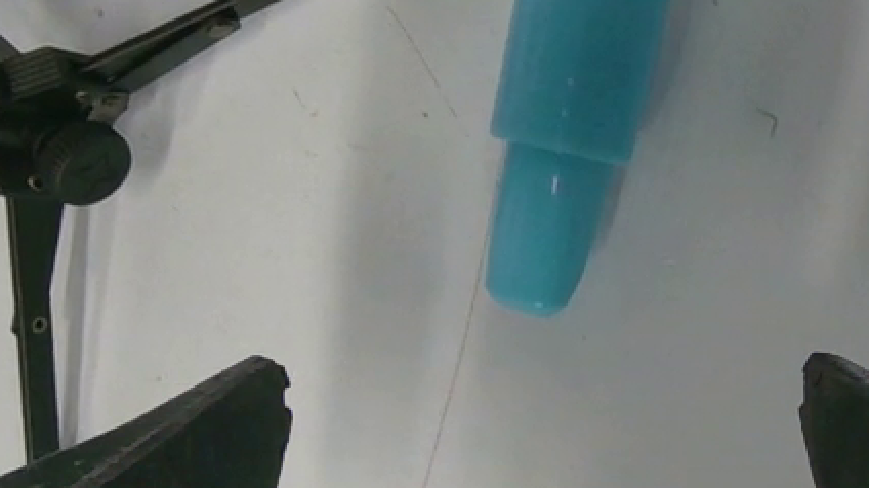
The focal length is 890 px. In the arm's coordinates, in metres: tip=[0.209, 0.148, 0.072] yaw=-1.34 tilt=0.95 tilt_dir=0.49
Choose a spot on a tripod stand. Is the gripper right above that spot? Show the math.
Tripod stand: at (29, 105)
Where the gripper would land: (633, 351)
Gap right in the image: about -0.143 m
Gap up in the image: about 0.060 m
Image right, in the arm's axes = (cos(yaw), sin(yaw)) = (cos(-1.34), sin(-1.34)) = (0.229, -0.973)
Image up, in the arm's axes = (-sin(yaw), cos(yaw)) = (0.973, 0.229)
Move = gap right * image right + gap up * image up = -0.143 * (0.229, -0.973) + 0.060 * (0.973, 0.229) = (0.026, 0.153) m
Target = tip + move = (0.209, 0.148) + (0.026, 0.153) = (0.235, 0.301) m
Distance to move = sqrt(0.026^2 + 0.153^2) = 0.155 m
Lined up (within 0.02 m)? 0.155 >= 0.02, so no
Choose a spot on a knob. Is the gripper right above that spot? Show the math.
Knob: at (83, 160)
Where the gripper would land: (633, 351)
Gap right in the image: about -0.133 m
Gap up in the image: about 0.047 m
Image right, in the arm's axes = (cos(yaw), sin(yaw)) = (cos(-1.34), sin(-1.34)) = (0.229, -0.973)
Image up, in the arm's axes = (-sin(yaw), cos(yaw)) = (0.973, 0.229)
Move = gap right * image right + gap up * image up = -0.133 * (0.229, -0.973) + 0.047 * (0.973, 0.229) = (0.015, 0.140) m
Target = tip + move = (0.209, 0.148) + (0.015, 0.140) = (0.224, 0.288) m
Distance to move = sqrt(0.015^2 + 0.140^2) = 0.141 m
Lined up (within 0.02 m)? 0.141 >= 0.02, so no
